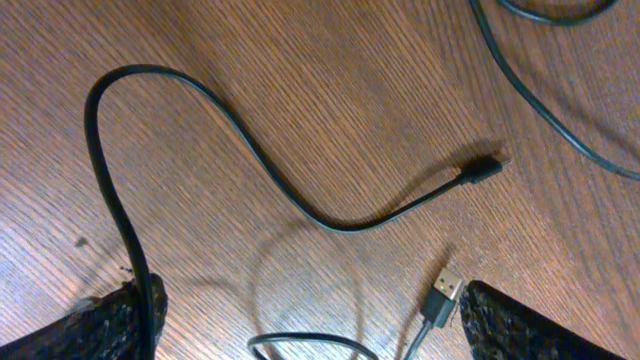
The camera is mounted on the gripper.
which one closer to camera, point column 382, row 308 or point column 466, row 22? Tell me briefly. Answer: Point column 466, row 22, by the look of it.
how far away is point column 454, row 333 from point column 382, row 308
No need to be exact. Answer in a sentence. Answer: I get 2 inches.
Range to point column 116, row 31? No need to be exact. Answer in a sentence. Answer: That's 5 inches.
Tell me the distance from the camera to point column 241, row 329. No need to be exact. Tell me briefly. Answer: Roughly 7 inches.
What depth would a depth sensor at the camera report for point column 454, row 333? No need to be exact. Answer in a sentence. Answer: Point column 454, row 333 sits about 7 inches away.
